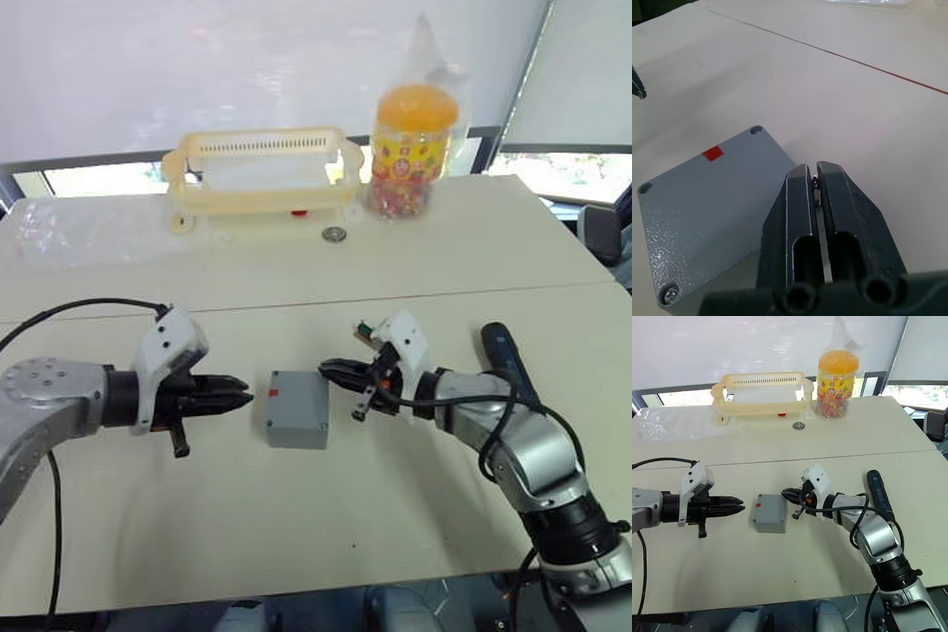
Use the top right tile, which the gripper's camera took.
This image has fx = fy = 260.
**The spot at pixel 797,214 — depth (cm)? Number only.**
7.1

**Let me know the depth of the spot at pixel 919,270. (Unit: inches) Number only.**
4.9

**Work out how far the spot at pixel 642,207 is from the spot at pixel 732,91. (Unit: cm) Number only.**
19.5

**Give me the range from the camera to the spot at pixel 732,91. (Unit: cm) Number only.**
28.6

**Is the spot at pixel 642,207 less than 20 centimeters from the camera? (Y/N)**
Y

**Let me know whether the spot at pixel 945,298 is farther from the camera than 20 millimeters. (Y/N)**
Y

